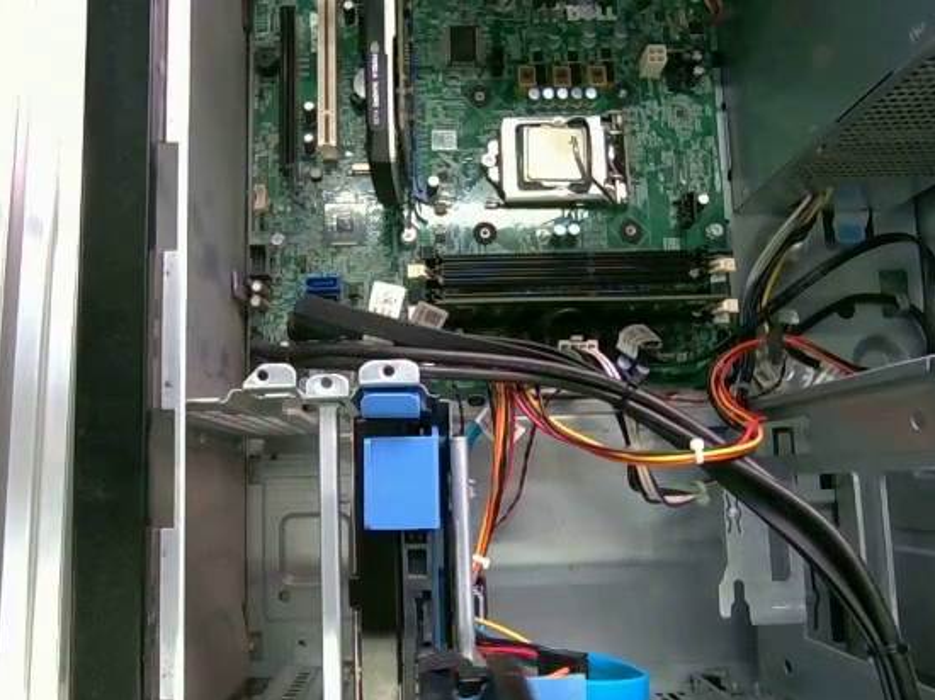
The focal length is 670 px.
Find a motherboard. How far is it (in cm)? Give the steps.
Position in the image: (509, 160)
Opposite edges: (250, 180), (723, 180)
Span in the image = 723 - 250 = 473 px
Real span ≈ 24.5 cm
Distance from the camera = focal length · real span / span in the image = 670 · 24.5 / 473 = 34.7 cm
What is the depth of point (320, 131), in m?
0.33
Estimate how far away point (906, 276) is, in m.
0.35
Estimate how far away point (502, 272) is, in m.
0.33
